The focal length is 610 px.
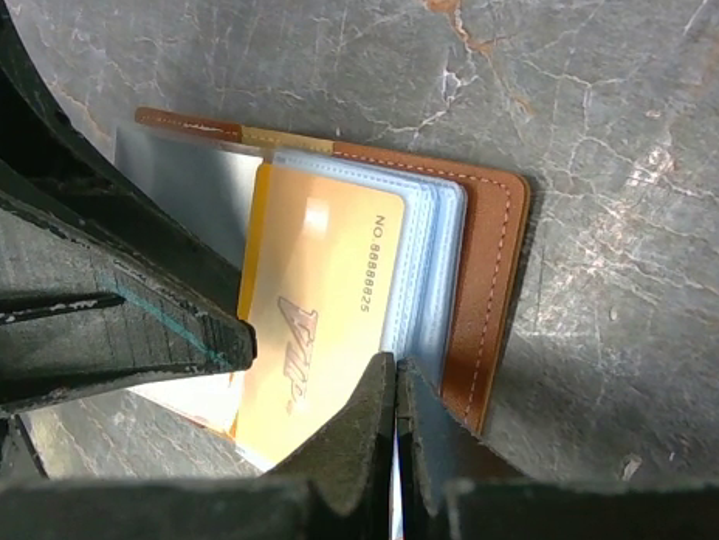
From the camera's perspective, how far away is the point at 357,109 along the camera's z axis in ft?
0.559

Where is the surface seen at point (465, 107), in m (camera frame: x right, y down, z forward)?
(0.026, -0.039, 0.147)

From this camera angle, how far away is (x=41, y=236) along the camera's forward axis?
0.484 feet

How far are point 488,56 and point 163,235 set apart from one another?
106mm

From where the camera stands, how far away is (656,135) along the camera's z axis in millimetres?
117

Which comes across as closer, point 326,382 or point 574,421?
point 574,421

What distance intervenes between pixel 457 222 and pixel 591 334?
3.9 centimetres

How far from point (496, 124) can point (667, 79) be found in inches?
1.50

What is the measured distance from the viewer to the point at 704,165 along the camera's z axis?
111mm

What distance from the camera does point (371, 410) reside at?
10.5 cm

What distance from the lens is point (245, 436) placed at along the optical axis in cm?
18.9

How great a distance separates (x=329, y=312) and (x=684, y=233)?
8.9 centimetres

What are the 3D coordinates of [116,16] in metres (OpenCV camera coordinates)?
(-0.099, -0.103, 0.259)

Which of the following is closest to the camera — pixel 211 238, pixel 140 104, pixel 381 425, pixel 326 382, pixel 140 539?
pixel 140 539

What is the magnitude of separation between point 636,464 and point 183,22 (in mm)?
207

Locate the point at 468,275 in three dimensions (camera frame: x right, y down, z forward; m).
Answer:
(0.026, 0.001, 0.142)

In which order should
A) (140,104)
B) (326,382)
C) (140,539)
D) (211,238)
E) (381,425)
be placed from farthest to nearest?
(140,104), (211,238), (326,382), (381,425), (140,539)

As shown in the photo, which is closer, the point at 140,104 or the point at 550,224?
the point at 550,224

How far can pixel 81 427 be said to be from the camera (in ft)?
0.973

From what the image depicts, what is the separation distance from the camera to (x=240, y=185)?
18.8cm

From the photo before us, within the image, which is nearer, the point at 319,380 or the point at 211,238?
the point at 319,380

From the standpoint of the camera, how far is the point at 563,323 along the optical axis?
13.0 cm

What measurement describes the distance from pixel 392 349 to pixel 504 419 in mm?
32
